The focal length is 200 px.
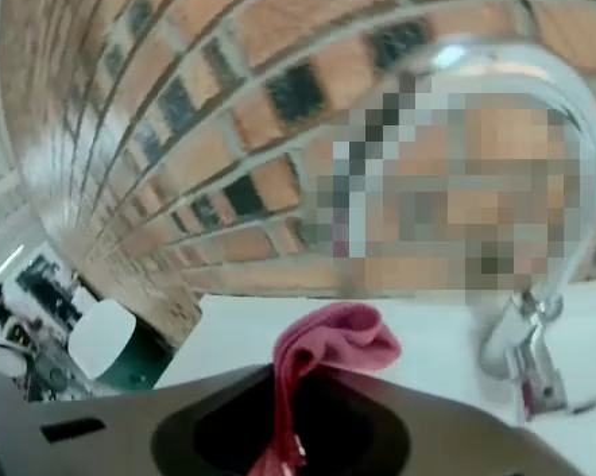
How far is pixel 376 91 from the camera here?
0.399 feet

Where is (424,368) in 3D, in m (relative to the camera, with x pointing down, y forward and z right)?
(0.140, 0.178, 0.141)

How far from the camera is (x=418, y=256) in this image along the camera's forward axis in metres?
0.19

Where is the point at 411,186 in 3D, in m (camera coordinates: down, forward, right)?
(-0.042, 0.153, 0.092)

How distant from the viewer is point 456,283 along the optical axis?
0.614ft

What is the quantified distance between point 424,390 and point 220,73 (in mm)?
366

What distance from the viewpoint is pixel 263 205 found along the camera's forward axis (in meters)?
0.22

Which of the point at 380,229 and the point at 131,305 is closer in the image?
the point at 380,229

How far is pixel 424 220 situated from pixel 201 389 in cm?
19.5

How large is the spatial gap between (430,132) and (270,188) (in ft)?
0.48

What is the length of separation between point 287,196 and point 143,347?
1.72 metres

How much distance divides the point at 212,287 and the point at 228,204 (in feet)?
0.77

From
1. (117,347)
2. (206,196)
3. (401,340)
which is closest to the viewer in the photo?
(401,340)

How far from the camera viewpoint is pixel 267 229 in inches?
9.36

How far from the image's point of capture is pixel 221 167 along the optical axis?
0.21 metres

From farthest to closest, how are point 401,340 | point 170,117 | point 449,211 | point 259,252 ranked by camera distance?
point 259,252, point 401,340, point 170,117, point 449,211

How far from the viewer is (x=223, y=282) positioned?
1.175 feet

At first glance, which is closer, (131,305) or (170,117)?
(170,117)

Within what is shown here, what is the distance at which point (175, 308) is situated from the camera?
62.2 cm

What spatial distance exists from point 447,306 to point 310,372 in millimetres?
201

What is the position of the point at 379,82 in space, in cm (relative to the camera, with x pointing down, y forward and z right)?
(-10.6, 11.8, 5.6)

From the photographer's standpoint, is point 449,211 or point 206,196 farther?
point 206,196

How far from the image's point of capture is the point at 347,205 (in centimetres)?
18.4
